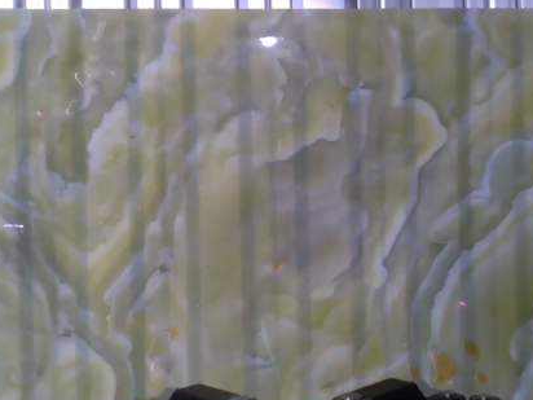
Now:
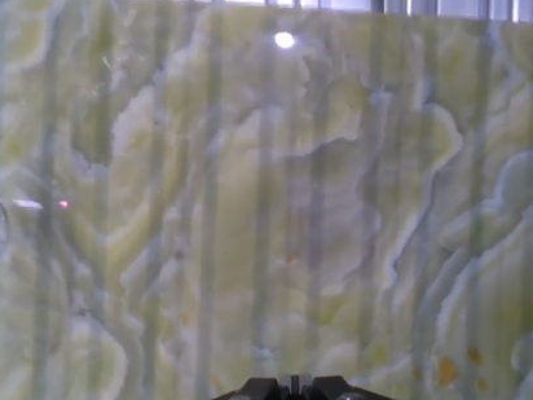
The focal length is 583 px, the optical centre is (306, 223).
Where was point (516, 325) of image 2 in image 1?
[513, 317]
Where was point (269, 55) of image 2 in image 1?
[244, 60]
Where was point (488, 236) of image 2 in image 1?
[478, 227]
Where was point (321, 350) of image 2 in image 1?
[315, 354]
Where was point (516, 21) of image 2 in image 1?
[494, 8]
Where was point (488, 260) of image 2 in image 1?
[480, 253]
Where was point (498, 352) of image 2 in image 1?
[497, 346]
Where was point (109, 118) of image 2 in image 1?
[83, 136]
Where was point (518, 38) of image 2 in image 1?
[496, 25]
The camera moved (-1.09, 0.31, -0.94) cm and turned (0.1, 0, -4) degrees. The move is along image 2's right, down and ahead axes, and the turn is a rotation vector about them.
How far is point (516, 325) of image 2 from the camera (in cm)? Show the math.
Same point in image 1: (513, 317)
Lens distortion: small
Without the rotation = (513, 317) rotated by (-0.1, 0, 4) degrees = (506, 332)
Parallax in x = 506 - 516 = -10 px
Pixels from centre = 506 - 306 = 200 px
Depth = (focal length * move right - pixels from centre * move ahead) / parallax = (583 * (-1.09) - 200 * (-0.94)) / (-10) = (-635.47 - (-188)) / (-10) = -447.47 / (-10) = 44.7 cm
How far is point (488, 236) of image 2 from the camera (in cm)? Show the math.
Same point in image 1: (478, 227)
Lens distortion: small
Without the rotation = (478, 227) rotated by (-0.1, 0, 4) degrees = (477, 240)
Parallax in x = 477 - 488 = -11 px
Pixels from centre = 477 - 306 = 171 px
Depth = (focal length * move right - pixels from centre * move ahead) / parallax = (583 * (-1.09) - 171 * (-0.94)) / (-11) = (-635.47 - (-160.74)) / (-11) = -474.73 / (-11) = 43.2 cm
